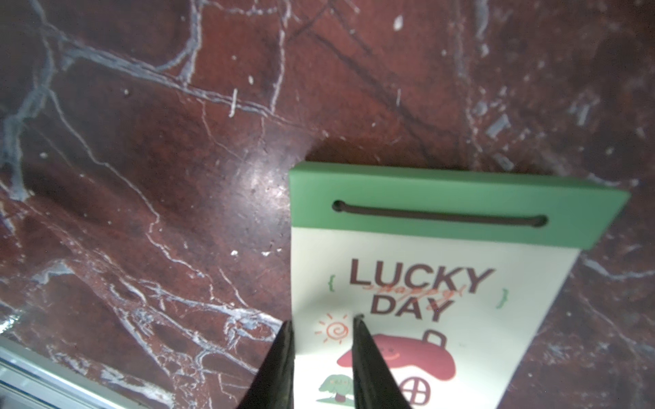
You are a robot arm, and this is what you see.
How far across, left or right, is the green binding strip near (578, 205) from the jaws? Right: 74 mm
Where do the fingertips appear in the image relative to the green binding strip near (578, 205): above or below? Below
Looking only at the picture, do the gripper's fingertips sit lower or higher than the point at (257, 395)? Higher
